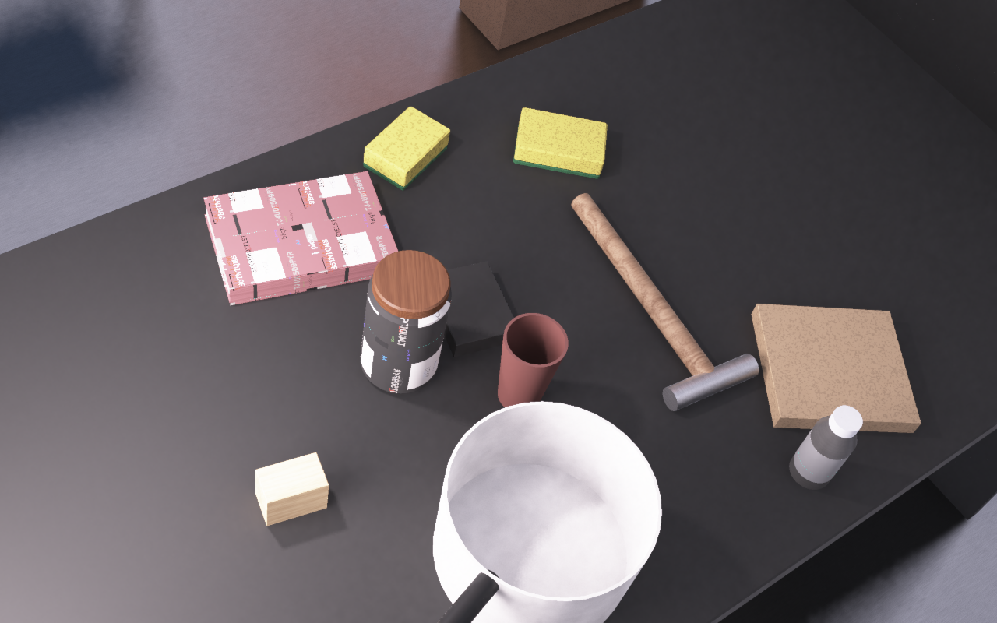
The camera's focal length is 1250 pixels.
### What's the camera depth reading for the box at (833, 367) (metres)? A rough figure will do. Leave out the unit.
1.4

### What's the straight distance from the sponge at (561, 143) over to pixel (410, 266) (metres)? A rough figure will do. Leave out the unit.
0.4

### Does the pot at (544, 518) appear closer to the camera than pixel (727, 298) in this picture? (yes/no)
Yes

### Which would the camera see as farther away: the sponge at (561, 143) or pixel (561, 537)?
sponge at (561, 143)

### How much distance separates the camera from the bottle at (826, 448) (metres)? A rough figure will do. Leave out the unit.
1.3

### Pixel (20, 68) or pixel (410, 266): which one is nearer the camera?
pixel (410, 266)

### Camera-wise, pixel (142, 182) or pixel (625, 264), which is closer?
pixel (625, 264)

